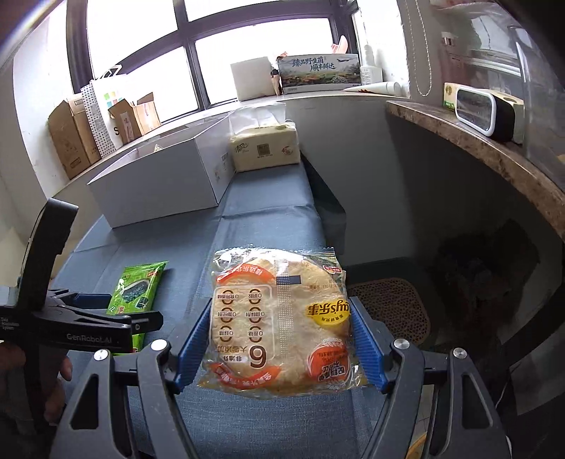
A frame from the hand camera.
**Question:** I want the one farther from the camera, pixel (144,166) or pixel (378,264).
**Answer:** pixel (378,264)

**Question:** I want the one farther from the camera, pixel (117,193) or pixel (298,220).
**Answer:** pixel (117,193)

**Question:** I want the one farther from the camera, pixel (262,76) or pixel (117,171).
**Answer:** pixel (262,76)

